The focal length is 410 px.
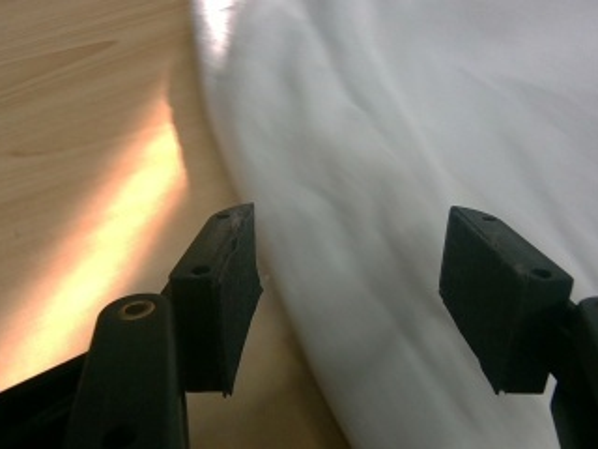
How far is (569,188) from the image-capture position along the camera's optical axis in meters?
0.151

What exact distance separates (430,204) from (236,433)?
104mm

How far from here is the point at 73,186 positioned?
0.166 meters

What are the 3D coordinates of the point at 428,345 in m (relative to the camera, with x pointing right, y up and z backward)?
(0.042, -0.039, -0.130)

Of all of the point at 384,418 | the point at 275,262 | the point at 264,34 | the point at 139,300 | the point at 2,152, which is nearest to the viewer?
the point at 139,300

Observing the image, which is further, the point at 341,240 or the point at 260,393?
the point at 341,240

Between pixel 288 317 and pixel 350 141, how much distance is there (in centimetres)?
8.0

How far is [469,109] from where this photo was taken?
17.3 cm

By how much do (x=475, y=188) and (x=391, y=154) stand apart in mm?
36

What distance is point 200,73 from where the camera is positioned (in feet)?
0.638

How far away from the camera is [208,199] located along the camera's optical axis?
162 mm

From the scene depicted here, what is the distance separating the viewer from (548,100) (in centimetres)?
17.2

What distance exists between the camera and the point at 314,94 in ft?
0.613

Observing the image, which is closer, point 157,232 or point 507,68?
point 157,232

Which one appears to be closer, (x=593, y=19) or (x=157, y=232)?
(x=157, y=232)

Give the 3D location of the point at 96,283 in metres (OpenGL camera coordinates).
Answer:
(-0.072, -0.021, -0.147)

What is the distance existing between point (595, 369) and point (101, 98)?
0.203m

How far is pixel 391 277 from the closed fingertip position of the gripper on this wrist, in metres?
0.037

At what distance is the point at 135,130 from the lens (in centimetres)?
17.9

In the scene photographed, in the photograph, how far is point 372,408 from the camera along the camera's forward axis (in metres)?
0.123

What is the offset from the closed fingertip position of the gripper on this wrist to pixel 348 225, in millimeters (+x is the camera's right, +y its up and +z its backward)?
(5, 7, -42)

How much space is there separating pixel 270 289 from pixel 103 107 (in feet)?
0.381

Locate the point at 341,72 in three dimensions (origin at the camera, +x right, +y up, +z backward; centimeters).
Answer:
(2.0, 7.2, -19.2)

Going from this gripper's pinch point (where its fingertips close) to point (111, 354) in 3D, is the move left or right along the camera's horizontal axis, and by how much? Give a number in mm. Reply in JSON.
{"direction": "left", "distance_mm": 41}

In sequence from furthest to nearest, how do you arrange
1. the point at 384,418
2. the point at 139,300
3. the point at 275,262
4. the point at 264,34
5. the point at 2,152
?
the point at 264,34 → the point at 2,152 → the point at 275,262 → the point at 384,418 → the point at 139,300

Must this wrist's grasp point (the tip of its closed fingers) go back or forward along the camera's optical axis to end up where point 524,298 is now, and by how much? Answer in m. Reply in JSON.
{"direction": "back", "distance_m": 0.043}

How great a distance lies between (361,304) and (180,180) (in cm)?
8.7
